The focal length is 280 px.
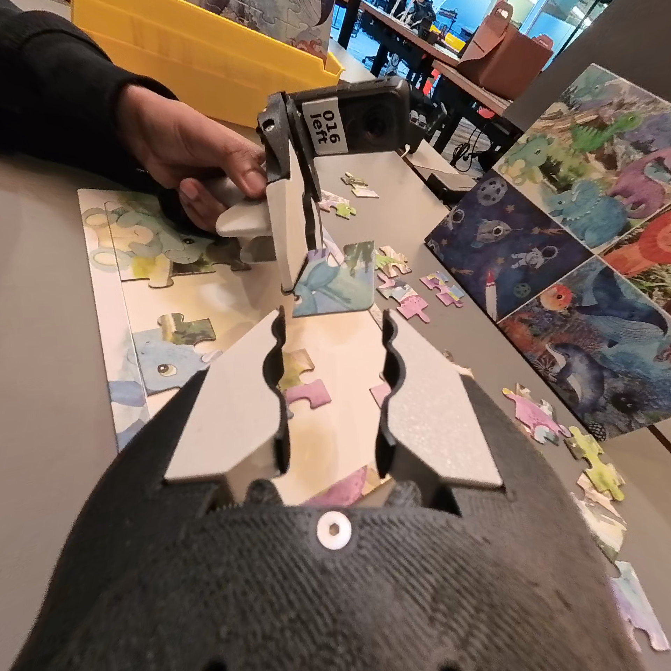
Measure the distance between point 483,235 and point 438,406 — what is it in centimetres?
33.8

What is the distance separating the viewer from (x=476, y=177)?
2.106 meters

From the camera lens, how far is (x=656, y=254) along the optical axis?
252 mm

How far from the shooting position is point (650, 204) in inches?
9.94

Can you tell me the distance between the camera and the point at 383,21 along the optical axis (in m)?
2.024

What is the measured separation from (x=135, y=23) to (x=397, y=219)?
0.353 metres

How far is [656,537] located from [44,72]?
590 millimetres

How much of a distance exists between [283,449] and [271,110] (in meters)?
0.199

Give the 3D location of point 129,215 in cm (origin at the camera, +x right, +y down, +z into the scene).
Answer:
(-17.1, -10.0, 23.4)

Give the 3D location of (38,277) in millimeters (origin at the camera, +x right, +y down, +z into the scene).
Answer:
(-190, -37, 180)

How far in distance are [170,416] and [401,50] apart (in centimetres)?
299.4

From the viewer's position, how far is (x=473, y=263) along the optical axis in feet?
1.159

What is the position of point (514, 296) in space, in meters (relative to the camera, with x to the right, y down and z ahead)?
(0.207, -0.045, 0.326)

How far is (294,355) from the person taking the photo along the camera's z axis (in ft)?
0.697

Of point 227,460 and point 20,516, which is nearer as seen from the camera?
point 227,460

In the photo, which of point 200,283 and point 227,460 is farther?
point 200,283

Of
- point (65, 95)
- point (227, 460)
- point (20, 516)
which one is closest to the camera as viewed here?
point (227, 460)

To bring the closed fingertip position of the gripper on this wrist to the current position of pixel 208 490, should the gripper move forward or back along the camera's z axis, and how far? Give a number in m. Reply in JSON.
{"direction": "back", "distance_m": 0.093}

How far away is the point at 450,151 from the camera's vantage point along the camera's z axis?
2817mm

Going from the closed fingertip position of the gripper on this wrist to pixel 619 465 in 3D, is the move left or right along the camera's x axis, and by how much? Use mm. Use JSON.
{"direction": "right", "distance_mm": 277}

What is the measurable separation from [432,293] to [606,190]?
7.20 inches

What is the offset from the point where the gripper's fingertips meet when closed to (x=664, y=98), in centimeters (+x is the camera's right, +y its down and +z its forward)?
(31.3, -21.1, 11.5)

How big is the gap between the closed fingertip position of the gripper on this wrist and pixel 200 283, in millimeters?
129

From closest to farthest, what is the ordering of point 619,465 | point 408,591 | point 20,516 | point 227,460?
point 408,591, point 227,460, point 20,516, point 619,465

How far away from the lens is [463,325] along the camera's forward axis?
0.318m

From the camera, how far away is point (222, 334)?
0.202 m
